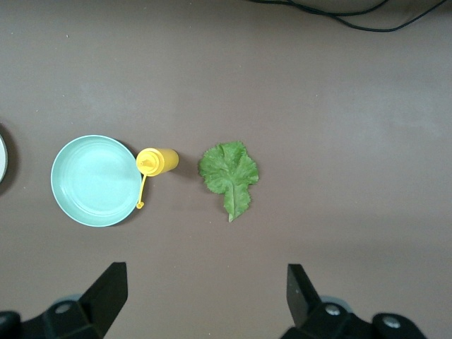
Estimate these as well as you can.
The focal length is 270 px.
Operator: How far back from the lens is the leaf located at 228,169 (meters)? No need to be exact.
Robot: That's 0.58 m.
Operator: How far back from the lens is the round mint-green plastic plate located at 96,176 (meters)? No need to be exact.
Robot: That's 0.60 m.
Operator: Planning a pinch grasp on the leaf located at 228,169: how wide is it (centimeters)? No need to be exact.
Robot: Around 11 cm across.
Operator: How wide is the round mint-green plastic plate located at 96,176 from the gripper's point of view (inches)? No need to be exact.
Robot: I'd say 8 in.
